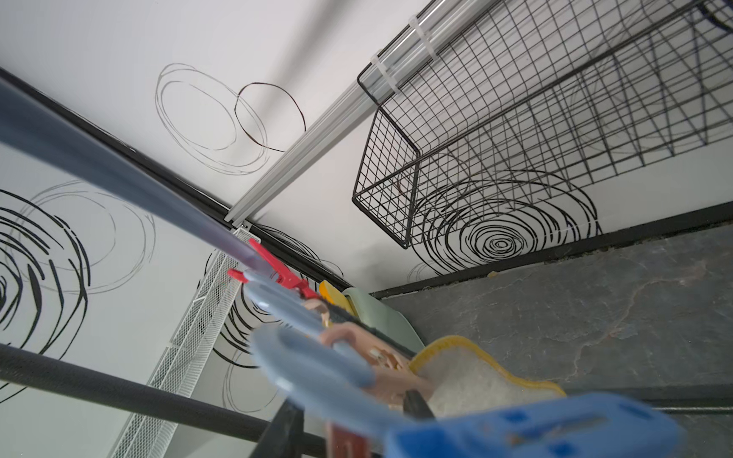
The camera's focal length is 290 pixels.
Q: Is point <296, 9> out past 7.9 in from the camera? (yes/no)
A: Yes
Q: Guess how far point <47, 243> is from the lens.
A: 17.8 in
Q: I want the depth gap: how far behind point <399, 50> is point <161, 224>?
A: 10.6 in
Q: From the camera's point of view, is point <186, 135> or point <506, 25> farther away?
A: Point <186, 135>
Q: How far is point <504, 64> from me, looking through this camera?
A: 12.8 in
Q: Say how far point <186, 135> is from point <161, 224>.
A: 7.5 in
